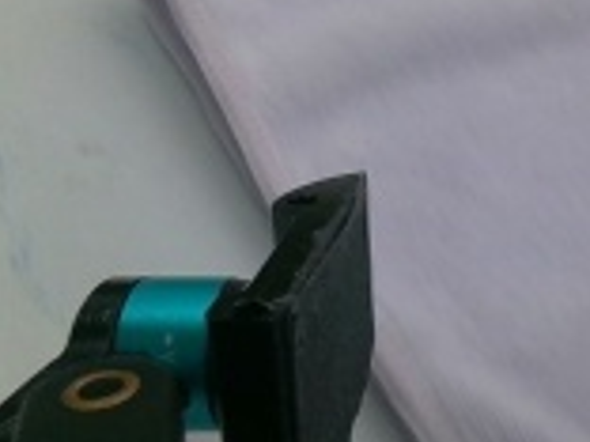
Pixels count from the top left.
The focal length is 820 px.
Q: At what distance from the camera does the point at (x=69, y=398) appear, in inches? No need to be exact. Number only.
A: 3
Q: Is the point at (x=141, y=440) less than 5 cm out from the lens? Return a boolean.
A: False
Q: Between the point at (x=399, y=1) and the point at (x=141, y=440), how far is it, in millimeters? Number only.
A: 181
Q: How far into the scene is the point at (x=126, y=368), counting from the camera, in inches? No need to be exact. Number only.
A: 3
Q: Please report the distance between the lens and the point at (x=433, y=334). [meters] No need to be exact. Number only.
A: 0.16
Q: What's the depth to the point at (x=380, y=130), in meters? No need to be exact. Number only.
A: 0.19
